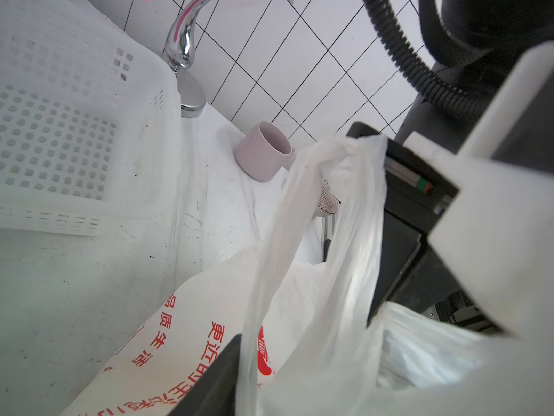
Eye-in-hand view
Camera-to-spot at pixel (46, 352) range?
9 inches
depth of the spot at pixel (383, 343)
3 inches
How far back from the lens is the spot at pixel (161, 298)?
12 inches
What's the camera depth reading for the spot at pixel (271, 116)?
25 inches
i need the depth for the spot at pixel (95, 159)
13 inches
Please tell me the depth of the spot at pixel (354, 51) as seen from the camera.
20 inches
